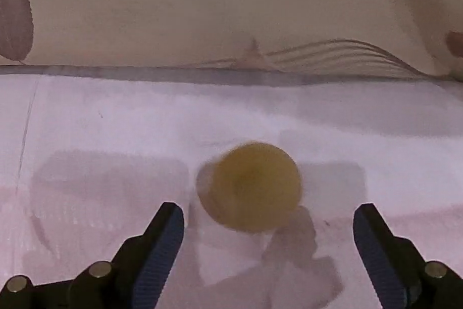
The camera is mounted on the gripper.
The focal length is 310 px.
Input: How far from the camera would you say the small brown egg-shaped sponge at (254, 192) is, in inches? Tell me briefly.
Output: The small brown egg-shaped sponge at (254, 192) has a depth from the camera of 5.8 inches.
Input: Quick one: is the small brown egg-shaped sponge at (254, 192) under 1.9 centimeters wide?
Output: Nope
